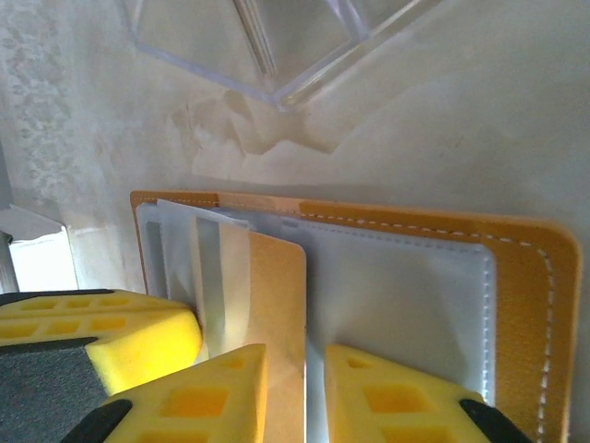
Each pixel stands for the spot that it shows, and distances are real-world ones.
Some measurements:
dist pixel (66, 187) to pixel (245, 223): 22.9cm
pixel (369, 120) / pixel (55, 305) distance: 12.2cm
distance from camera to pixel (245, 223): 11.0cm
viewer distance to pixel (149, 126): 15.6cm
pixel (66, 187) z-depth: 27.3cm
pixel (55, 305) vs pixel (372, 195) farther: pixel (55, 305)
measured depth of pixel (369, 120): 8.0cm
